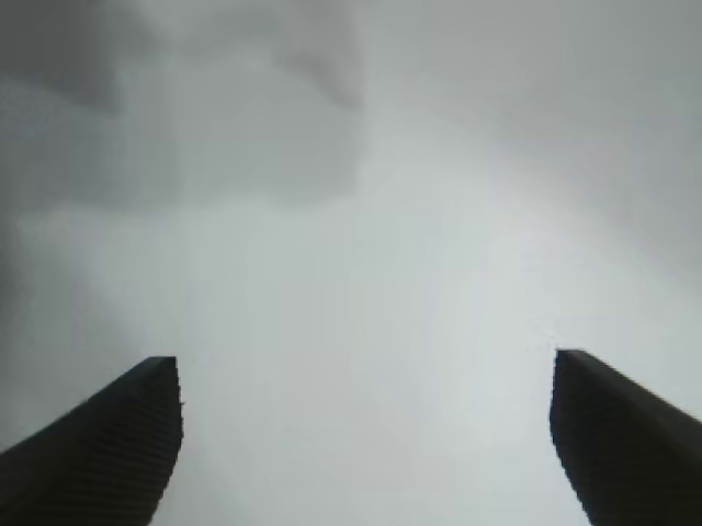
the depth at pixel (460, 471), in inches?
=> around 10.7 in
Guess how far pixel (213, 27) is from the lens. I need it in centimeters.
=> around 25.4 cm
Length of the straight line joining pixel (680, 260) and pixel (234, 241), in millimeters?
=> around 198 mm
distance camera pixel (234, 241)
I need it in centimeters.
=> around 27.0 cm
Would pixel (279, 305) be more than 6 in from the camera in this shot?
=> yes
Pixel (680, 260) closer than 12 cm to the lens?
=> no
